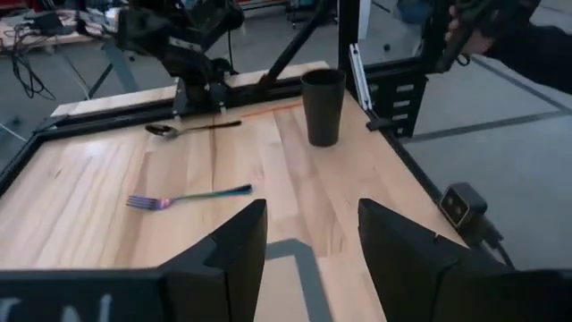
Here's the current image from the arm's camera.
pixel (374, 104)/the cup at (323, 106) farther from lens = pixel (374, 104)
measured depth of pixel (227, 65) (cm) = 81.8
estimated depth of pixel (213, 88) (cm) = 69.0
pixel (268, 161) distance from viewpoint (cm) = 53.5
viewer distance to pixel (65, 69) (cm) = 284.3
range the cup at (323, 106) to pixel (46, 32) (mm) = 1819
